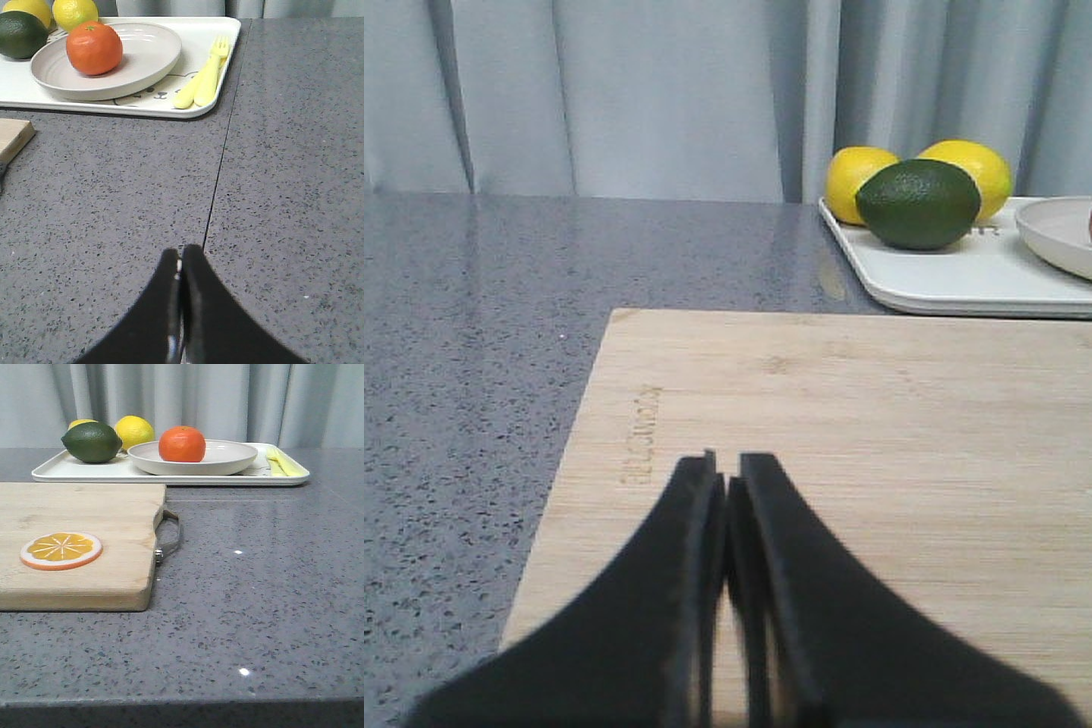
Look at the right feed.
The tray located at (969, 280) sits 0.484 meters from the camera.
The picture puts the point at (675, 44) at a depth of 0.618 meters.
Looking at the point at (1052, 305) and the point at (691, 209), what sits nearer the lens is the point at (1052, 305).
Measured point to point, the point at (1065, 359) and the tray located at (969, 280) are 0.148 meters apart.
